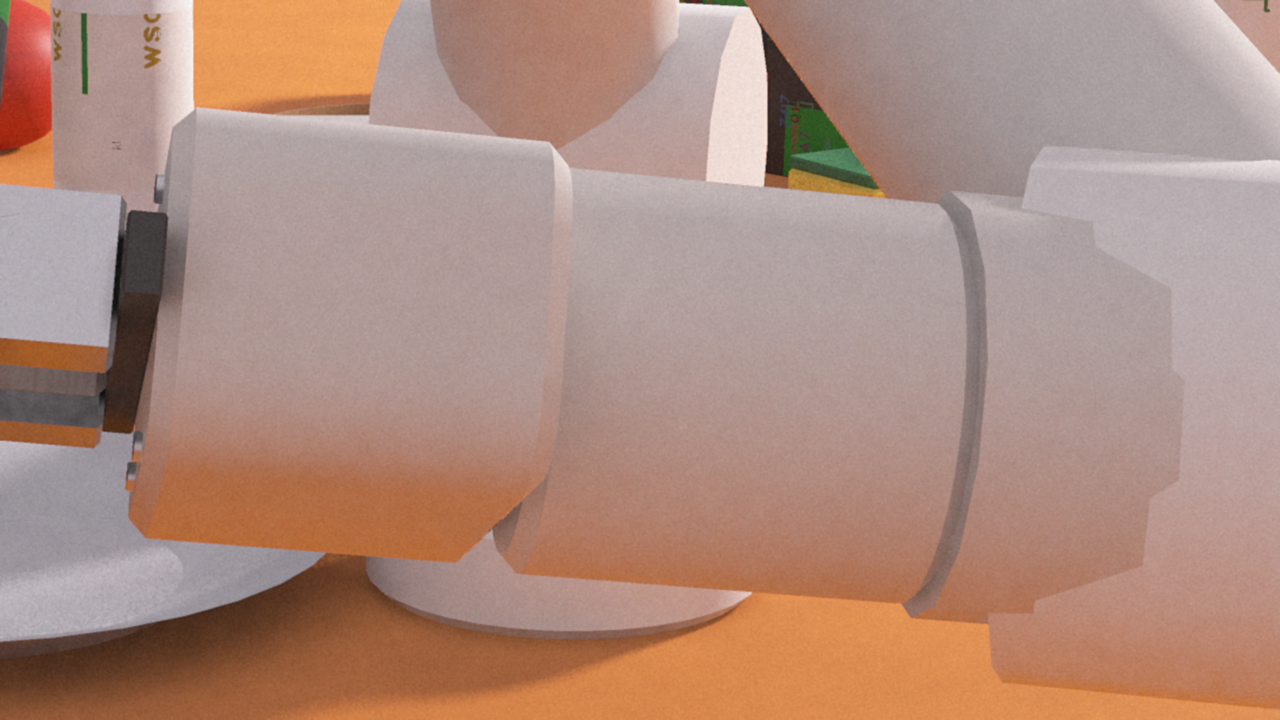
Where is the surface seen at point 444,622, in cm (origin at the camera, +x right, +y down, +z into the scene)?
(-5.9, 8.0, 106.5)

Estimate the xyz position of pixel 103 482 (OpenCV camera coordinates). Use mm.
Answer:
(-178, 41, 1165)

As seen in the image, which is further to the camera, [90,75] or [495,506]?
[90,75]

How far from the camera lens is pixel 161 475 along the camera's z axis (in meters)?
0.544

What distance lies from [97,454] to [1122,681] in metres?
0.634

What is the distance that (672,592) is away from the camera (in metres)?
1.058

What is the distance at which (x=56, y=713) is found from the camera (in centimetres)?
98.2

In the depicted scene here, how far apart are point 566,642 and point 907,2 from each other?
0.417 metres

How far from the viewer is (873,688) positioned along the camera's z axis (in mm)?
1019

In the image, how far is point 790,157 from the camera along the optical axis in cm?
167.2

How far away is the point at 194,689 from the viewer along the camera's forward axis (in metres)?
1.004

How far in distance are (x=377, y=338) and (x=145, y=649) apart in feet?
1.732

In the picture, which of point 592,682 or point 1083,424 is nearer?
point 1083,424

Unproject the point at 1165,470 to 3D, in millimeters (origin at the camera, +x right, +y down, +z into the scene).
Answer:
(86, 18, 572)

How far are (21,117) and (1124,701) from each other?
2.887 ft

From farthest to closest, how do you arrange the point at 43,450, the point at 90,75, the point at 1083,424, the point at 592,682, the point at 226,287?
the point at 90,75, the point at 43,450, the point at 592,682, the point at 1083,424, the point at 226,287

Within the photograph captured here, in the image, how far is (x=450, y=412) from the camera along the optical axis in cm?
52.9

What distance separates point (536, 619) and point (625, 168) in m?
0.138

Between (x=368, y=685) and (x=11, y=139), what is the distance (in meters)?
0.801

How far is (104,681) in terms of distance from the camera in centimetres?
100.9

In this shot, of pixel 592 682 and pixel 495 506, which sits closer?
pixel 495 506

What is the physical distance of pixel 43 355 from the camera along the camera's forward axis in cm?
53.8

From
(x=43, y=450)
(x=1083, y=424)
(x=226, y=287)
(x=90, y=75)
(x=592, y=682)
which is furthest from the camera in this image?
(x=90, y=75)
